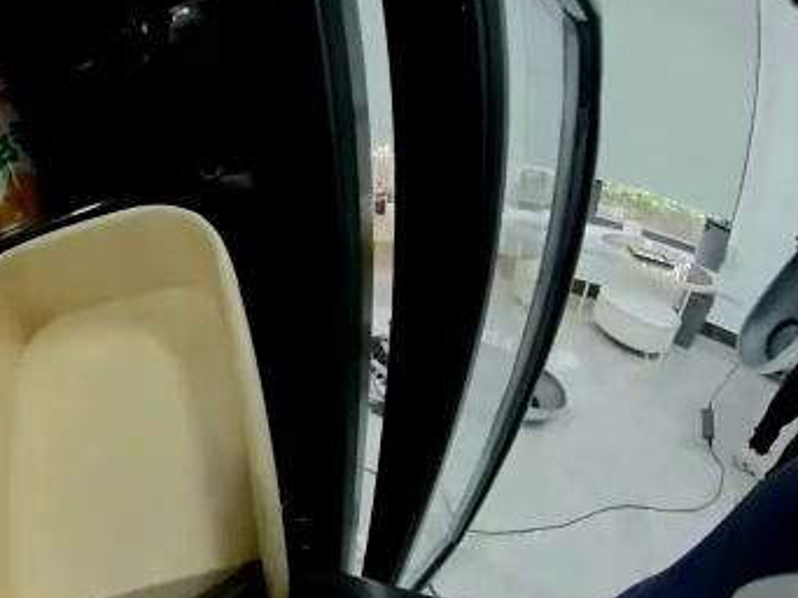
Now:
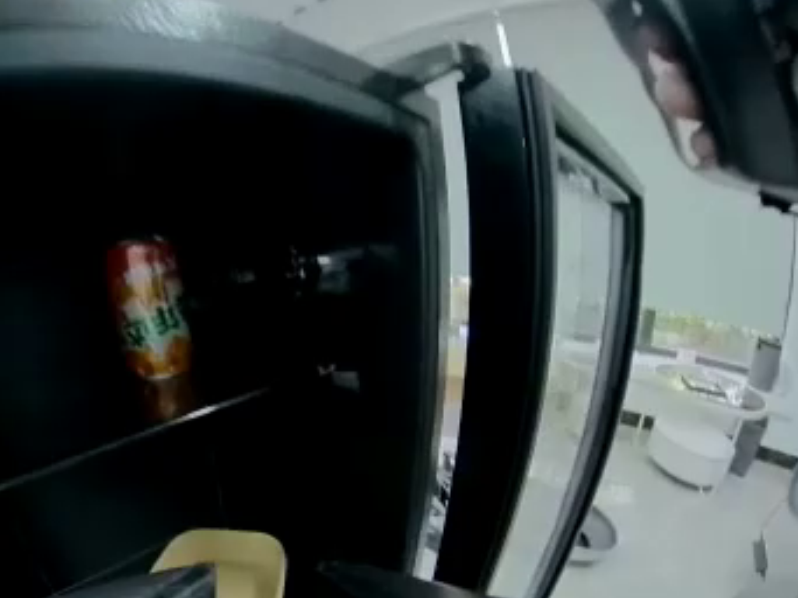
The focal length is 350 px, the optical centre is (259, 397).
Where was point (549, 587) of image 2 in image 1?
[506, 445]
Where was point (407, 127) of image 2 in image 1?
out of view
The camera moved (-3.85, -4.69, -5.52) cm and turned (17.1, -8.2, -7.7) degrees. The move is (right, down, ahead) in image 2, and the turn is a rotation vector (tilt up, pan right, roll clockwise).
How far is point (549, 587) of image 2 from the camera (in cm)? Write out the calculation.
Same point in image 1: (506, 445)
Lens distortion: too large to triangulate
Estimated depth ≈ 47.7 cm
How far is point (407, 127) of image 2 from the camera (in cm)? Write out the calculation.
Same point in image 1: out of view, so can't triangulate
Estimated depth ≈ 15.3 cm
